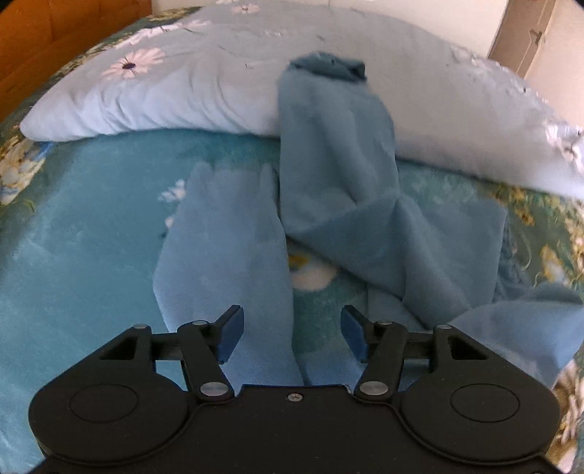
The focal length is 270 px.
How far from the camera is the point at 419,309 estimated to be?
19.1 centimetres

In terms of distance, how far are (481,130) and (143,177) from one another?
0.47 metres

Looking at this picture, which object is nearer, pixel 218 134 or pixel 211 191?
pixel 211 191

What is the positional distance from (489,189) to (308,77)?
0.29m

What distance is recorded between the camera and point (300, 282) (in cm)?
21.3

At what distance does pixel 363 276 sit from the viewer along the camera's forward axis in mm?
216

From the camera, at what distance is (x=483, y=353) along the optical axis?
0.07 m

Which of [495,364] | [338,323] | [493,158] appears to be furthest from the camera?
[493,158]

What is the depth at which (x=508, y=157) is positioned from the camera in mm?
295

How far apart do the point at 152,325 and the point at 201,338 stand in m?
0.13

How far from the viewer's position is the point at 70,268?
0.19 meters

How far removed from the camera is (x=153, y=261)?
0.21 meters

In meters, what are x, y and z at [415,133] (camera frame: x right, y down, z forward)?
(0.143, -0.130, 0.285)

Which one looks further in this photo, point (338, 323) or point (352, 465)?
point (338, 323)

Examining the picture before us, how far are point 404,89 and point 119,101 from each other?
1.339 feet

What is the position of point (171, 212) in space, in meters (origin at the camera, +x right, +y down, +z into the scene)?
(-0.118, -0.028, 0.239)

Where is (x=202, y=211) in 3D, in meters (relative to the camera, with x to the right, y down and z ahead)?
(-0.087, -0.029, 0.243)

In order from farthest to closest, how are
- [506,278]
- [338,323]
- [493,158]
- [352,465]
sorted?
[493,158]
[506,278]
[338,323]
[352,465]

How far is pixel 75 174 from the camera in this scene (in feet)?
0.84

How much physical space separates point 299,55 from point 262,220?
33.1 centimetres

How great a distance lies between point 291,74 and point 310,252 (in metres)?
0.24

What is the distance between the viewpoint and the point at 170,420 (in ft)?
0.15
